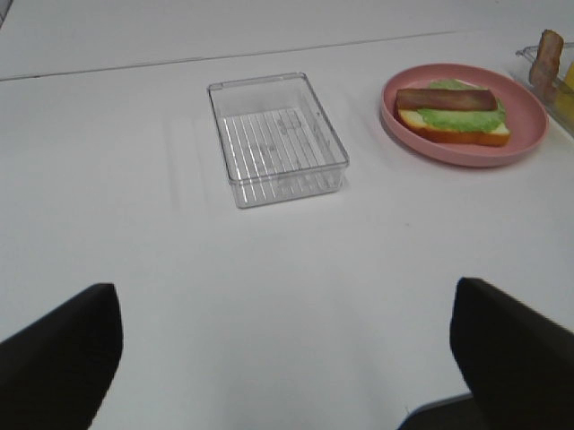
**Is the pixel column number of the plate seen at (x=526, y=118) higher than that of the image's centre column?**
yes

**Which side of the photo is the plate seen at (x=526, y=118) not on, left or right?**
left

**To tow the sandwich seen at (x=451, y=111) closer to the centre of the photo, which side of it should the rope be tied to, right or left?**
left

